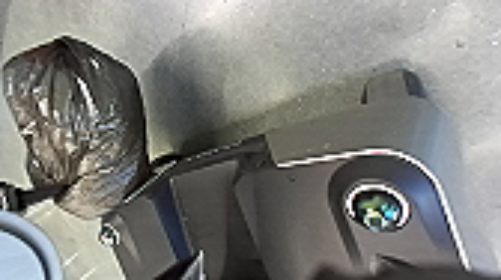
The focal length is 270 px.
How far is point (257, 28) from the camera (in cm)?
54.1
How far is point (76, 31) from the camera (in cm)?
81.0
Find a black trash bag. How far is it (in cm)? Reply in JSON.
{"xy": [73, 90], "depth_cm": 44.9}
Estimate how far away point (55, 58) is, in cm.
44.9
